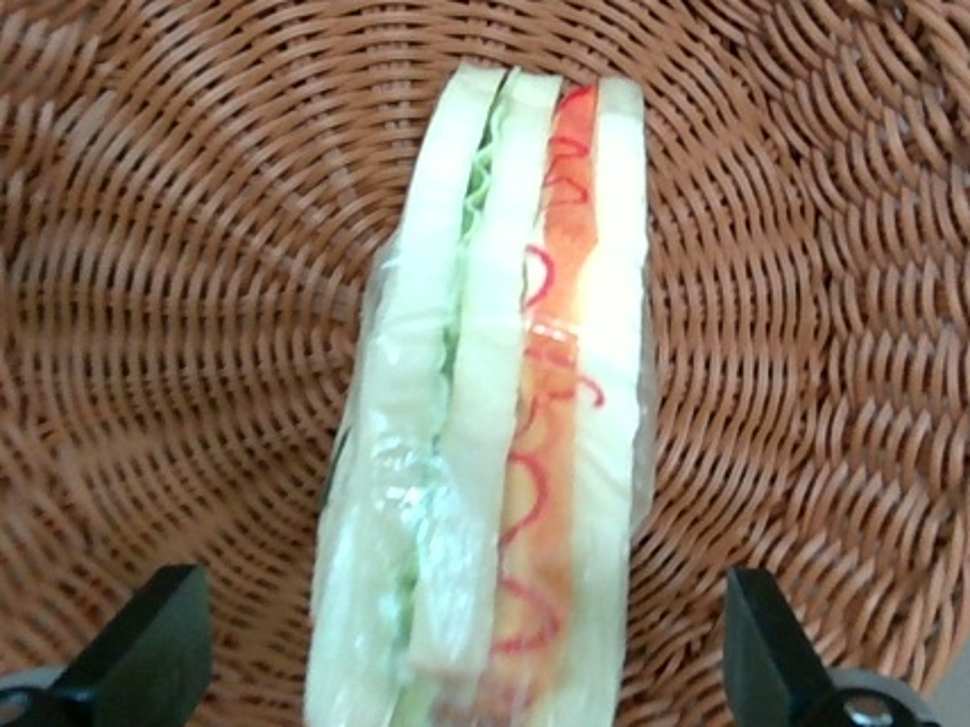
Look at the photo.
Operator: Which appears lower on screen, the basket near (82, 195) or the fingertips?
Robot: the fingertips
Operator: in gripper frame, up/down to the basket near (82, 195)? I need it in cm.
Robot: up by 6.8
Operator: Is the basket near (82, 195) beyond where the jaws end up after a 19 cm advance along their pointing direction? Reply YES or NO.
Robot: NO
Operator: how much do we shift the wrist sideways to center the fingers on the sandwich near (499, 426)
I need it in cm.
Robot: right by 0.5
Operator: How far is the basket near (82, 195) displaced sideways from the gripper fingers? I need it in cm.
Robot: left by 10.7
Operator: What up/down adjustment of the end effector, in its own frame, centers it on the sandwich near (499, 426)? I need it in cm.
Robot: up by 3.1
